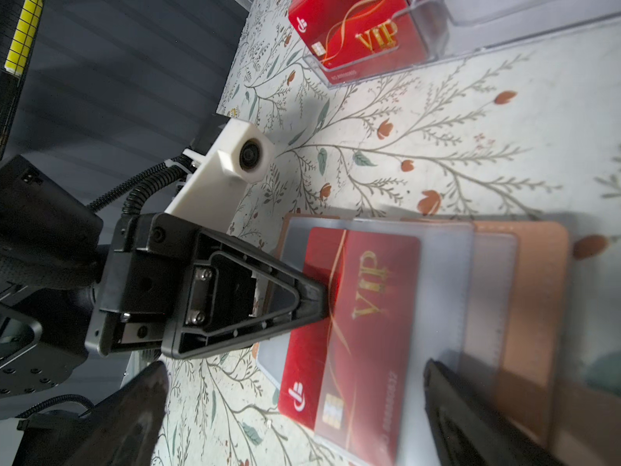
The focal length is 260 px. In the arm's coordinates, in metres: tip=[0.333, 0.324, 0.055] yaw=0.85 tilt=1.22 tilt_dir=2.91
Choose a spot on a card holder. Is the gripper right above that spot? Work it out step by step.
Card holder: pixel (531, 307)
Going straight down, the gripper lands at: (350, 377)
Offset right in the picture ≈ 0.066 m
Offset up in the picture ≈ 0.016 m
Picture right, in the arm's axes = (cos(yaw), sin(yaw)) = (cos(0.85), sin(0.85)) = (0.660, 0.751)
Picture up, in the arm's axes = (-sin(yaw), cos(yaw)) = (-0.751, 0.660)
Move = offset right × picture right + offset up × picture up = 0.066 × (0.660, 0.751) + 0.016 × (-0.751, 0.660) = (0.032, 0.060) m
New position = tip + move = (0.333, 0.324) + (0.032, 0.060) = (0.365, 0.384) m
Distance to move = √(0.032² + 0.060²) = 0.068 m
Lined up (within 0.02 m)? 0.068 ≥ 0.02, so no
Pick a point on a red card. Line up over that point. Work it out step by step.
Red card: pixel (374, 315)
Going straight down, the gripper lands at: (350, 377)
Offset right in the picture ≈ 0.016 m
Offset up in the picture ≈ 0.022 m
Picture right, in the arm's axes = (cos(yaw), sin(yaw)) = (cos(0.85), sin(0.85)) = (0.660, 0.751)
Picture up, in the arm's axes = (-sin(yaw), cos(yaw)) = (-0.751, 0.660)
Move = offset right × picture right + offset up × picture up = 0.016 × (0.660, 0.751) + 0.022 × (-0.751, 0.660) = (-0.006, 0.027) m
New position = tip + move = (0.333, 0.324) + (-0.006, 0.027) = (0.327, 0.351) m
Distance to move = √((-0.006)² + 0.027²) = 0.028 m
Lined up before the move (within 0.02 m)? 0.028 ≥ 0.02, so no
